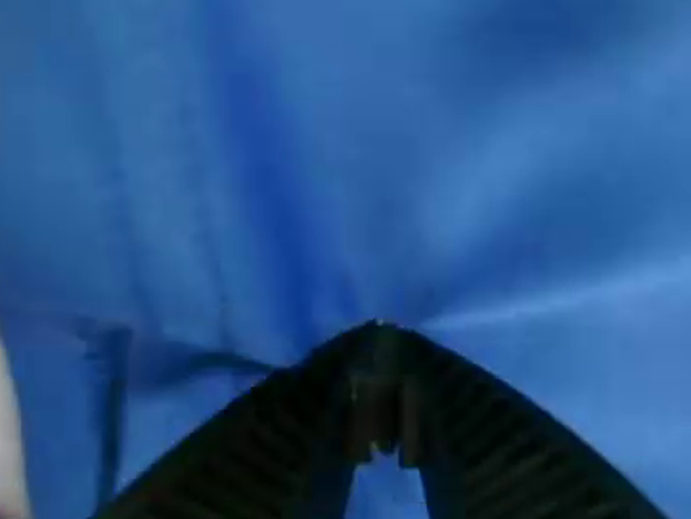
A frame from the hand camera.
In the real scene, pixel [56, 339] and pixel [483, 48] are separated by 2.9 in, point to point.
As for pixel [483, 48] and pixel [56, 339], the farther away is pixel [56, 339].
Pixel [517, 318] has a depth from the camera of 5.1 in.
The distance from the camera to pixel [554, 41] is 4.4 in.
